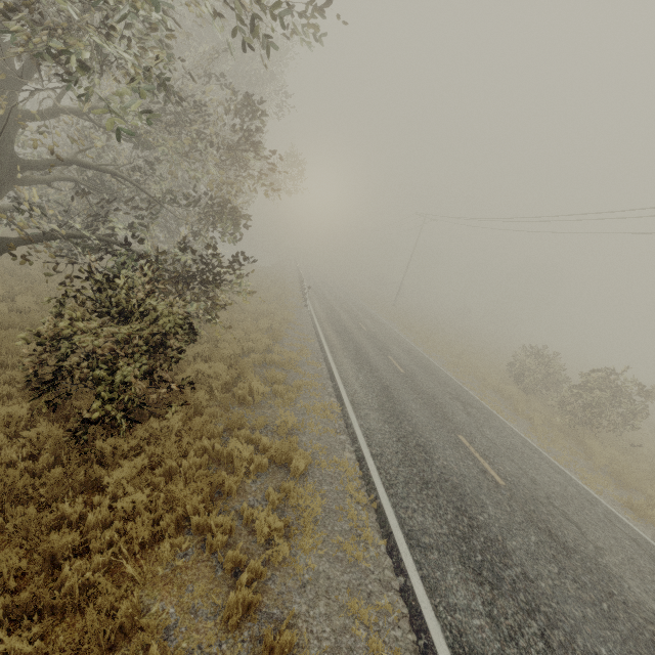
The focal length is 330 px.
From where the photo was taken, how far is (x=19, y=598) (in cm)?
355

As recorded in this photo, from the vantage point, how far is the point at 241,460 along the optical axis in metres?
6.66

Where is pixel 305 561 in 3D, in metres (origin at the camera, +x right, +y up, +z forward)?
(-0.35, -3.67, 5.14)

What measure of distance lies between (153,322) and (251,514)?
4.28m

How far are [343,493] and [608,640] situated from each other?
15.0 feet

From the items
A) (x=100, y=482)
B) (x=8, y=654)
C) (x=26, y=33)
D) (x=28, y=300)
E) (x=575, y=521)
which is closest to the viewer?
(x=8, y=654)

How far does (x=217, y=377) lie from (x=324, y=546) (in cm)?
590

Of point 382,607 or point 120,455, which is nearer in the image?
point 382,607

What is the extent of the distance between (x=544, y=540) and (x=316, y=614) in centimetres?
527

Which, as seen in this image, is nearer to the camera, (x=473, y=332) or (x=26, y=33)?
(x=26, y=33)

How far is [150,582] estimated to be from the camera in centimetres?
434

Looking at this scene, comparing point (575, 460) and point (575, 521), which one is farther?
point (575, 460)

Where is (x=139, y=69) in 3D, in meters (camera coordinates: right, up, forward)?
(-2.30, 3.17, 4.02)

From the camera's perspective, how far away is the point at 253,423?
319 inches

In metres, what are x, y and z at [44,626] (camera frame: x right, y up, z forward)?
(-3.03, -3.20, 3.50)

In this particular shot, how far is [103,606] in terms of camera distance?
3.83m

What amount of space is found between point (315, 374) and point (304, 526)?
23.4 feet

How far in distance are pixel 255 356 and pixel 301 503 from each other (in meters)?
7.06

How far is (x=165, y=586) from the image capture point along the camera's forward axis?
4.30 m

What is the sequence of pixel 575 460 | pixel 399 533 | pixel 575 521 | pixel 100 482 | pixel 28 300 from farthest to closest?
1. pixel 575 460
2. pixel 28 300
3. pixel 575 521
4. pixel 399 533
5. pixel 100 482

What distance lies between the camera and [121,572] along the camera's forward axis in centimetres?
441

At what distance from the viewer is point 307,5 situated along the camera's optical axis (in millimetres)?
6125

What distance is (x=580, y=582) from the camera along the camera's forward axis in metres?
5.98
